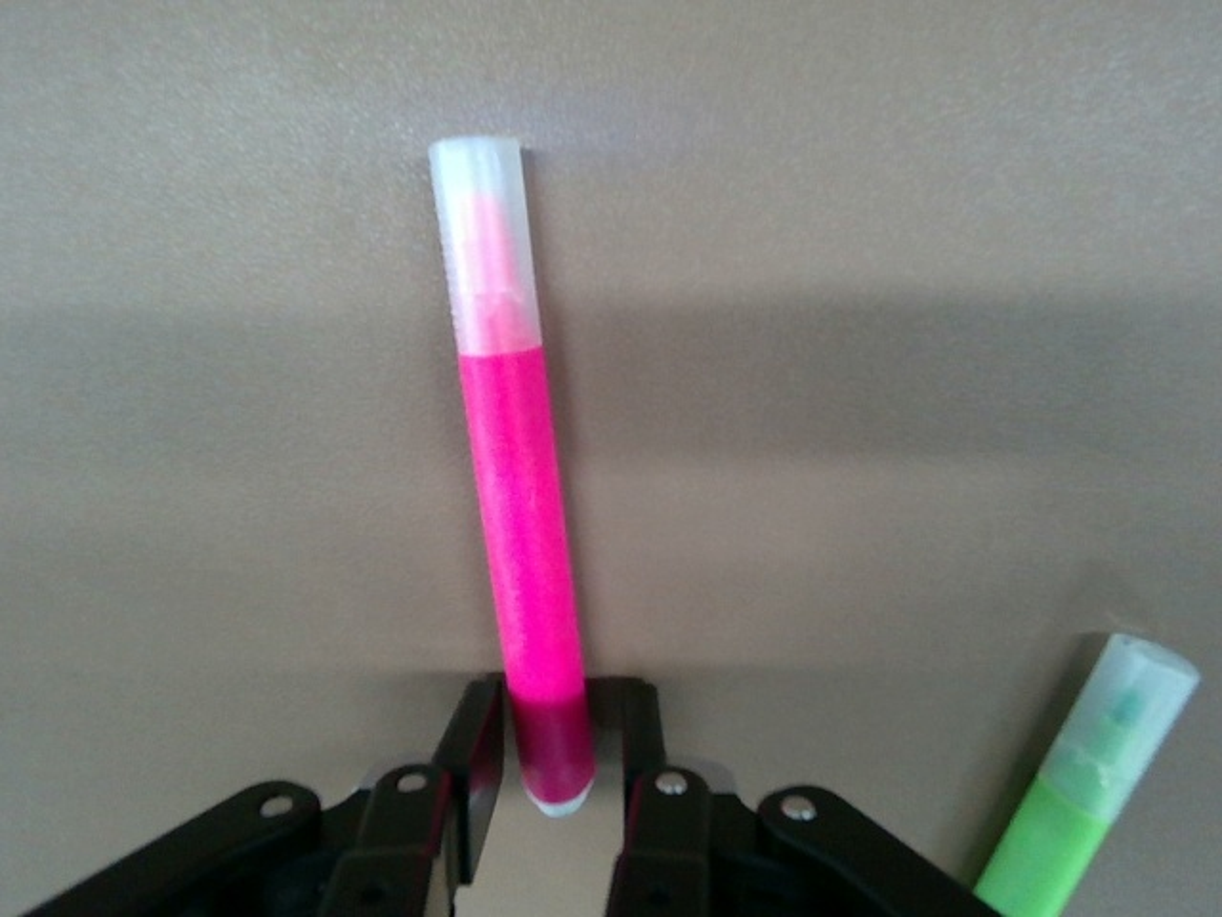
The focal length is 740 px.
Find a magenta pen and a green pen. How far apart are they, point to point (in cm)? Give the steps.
Magenta pen: pixel (518, 478), depth ≈ 13.4 cm
Green pen: pixel (1089, 801), depth ≈ 15.0 cm
Offset in the image plane ≈ 13.2 cm
Depth offset = 15.0 - 13.4 = 1.6 cm
Distance = √(offset in the image plane² + depth offset²) = √(13.2² + 1.6²) = 13.3 cm
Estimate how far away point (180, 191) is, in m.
0.134
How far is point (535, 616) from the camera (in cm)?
14.0
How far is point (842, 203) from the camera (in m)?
0.130
